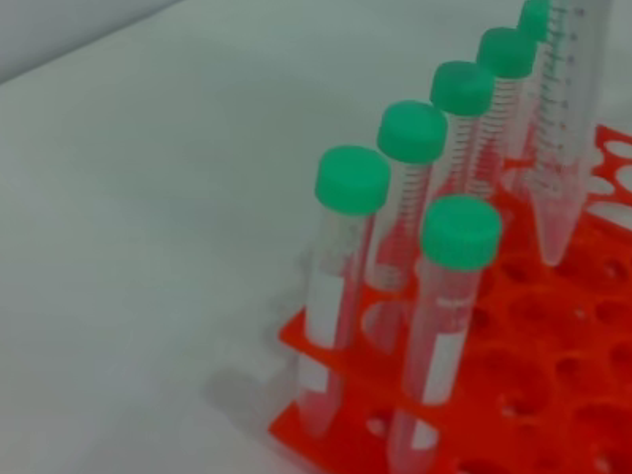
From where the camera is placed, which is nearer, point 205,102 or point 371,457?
point 371,457

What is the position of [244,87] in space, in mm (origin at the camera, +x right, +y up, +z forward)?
(-40, 83, 532)

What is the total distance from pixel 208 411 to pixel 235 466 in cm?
2.6

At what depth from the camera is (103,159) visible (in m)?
0.462

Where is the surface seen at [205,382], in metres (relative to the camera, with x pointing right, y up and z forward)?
(-0.041, -0.054, 0.356)

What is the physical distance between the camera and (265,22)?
23.62 inches

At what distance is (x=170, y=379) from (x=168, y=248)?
7.7cm

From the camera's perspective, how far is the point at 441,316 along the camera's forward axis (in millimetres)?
270

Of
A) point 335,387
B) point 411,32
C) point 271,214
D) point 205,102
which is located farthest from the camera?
point 411,32

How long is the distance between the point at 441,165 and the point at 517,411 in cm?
8.5

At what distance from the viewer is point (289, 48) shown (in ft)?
1.890

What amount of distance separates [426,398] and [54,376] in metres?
0.142

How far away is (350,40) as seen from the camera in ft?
1.948

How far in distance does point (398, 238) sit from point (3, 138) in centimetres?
23.5

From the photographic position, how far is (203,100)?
51.6cm

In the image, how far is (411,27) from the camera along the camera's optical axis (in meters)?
0.619

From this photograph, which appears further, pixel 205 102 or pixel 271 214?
pixel 205 102

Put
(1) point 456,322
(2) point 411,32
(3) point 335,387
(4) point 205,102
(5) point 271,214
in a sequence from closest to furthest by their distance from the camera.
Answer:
(1) point 456,322
(3) point 335,387
(5) point 271,214
(4) point 205,102
(2) point 411,32

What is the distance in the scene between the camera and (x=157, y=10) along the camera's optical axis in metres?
0.598

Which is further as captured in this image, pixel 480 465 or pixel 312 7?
pixel 312 7

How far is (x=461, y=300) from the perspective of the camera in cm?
26.5

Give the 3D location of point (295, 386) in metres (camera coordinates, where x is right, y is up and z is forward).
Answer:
(-0.008, -0.055, 0.360)
